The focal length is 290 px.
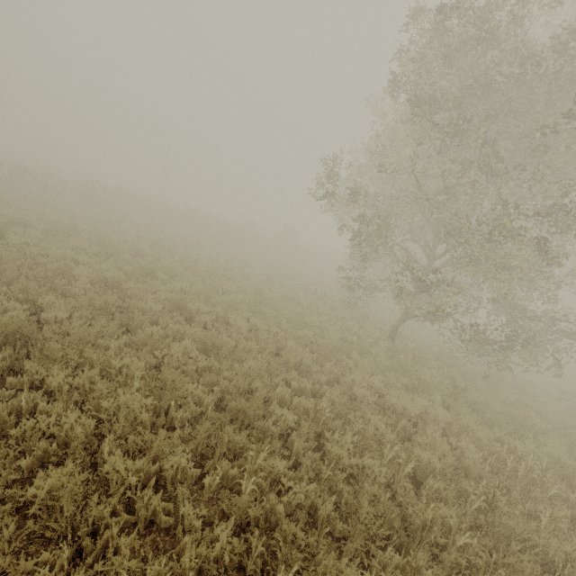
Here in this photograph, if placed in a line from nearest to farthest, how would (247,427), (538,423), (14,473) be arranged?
1. (14,473)
2. (247,427)
3. (538,423)

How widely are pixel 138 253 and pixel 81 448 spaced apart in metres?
10.6

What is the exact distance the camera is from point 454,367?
1017 cm

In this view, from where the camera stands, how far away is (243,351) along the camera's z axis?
284 inches

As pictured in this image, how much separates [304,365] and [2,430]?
18.4 feet

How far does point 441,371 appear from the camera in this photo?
33.7 ft

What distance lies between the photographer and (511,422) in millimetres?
8359

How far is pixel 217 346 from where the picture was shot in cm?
693

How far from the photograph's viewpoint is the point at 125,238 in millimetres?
15273

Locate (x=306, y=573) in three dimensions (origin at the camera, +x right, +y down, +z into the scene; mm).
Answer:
(200, 3095, 3119)

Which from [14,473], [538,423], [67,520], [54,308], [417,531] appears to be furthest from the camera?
[538,423]

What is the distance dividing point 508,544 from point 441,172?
9.33 m

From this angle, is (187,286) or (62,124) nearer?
(187,286)

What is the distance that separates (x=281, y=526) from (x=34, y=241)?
12365 mm

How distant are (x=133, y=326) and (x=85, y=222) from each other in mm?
12468

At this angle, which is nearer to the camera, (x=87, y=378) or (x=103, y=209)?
(x=87, y=378)

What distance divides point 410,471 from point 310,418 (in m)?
1.86

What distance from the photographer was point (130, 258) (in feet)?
39.2

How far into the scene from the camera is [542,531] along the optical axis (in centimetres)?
468

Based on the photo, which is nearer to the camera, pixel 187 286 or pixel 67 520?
pixel 67 520

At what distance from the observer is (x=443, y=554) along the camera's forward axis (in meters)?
3.76

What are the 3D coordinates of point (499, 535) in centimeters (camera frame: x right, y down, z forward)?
(316, 372, 432)

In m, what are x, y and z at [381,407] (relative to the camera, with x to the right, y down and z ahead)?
(2.34, 2.99, 7.22)
